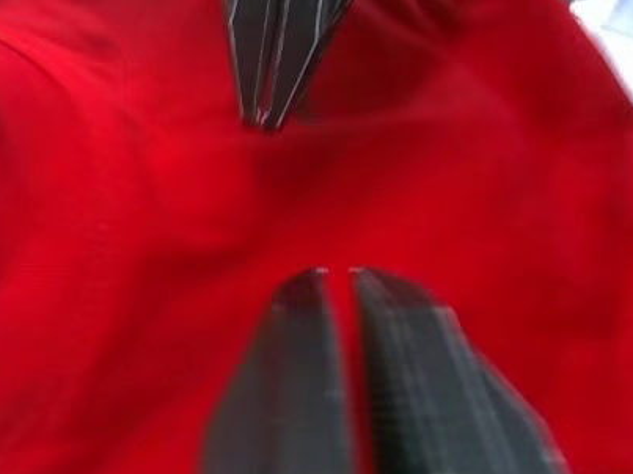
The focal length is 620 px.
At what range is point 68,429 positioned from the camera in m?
0.10

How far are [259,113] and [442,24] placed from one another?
0.308 feet

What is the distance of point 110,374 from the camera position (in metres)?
0.10

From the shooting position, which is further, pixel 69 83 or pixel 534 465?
pixel 69 83

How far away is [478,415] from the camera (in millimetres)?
62

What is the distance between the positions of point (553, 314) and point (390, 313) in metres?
0.07

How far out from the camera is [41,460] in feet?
0.32

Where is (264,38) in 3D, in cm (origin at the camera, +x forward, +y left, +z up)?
(11.0, 0.9, 3.6)

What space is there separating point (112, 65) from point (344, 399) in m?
0.12

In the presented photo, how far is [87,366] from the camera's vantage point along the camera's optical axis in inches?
4.09

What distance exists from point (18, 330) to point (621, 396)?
111 millimetres

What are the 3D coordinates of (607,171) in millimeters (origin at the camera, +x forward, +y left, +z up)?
(156, -71, 16)

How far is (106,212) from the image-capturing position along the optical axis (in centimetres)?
12.0

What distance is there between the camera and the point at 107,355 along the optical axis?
0.345 feet

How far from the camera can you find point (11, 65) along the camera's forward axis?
139mm

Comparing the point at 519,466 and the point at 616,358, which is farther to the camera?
the point at 616,358

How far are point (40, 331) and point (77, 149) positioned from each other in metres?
0.04

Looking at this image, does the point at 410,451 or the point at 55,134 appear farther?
the point at 55,134

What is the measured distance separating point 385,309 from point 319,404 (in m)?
0.02

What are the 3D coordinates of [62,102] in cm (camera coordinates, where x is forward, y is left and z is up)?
(13.5, 5.7, 3.0)

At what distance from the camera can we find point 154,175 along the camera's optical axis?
129 millimetres
